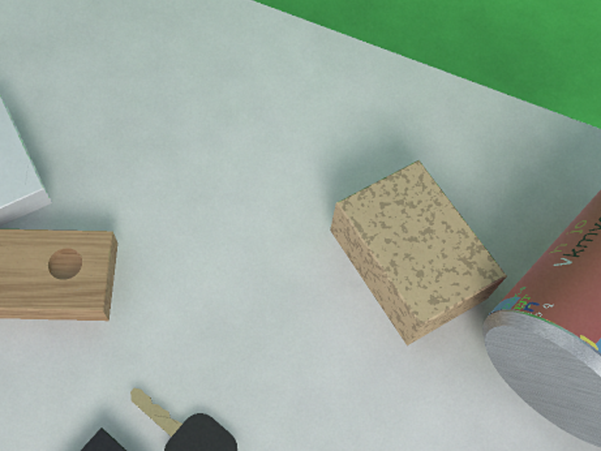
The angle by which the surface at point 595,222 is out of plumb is 33 degrees.
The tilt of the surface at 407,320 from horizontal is 89 degrees.
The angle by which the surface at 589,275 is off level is 33 degrees.
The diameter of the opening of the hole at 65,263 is 0.6 inches.
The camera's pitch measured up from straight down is 25 degrees.
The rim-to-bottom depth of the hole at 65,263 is 0.2 inches.
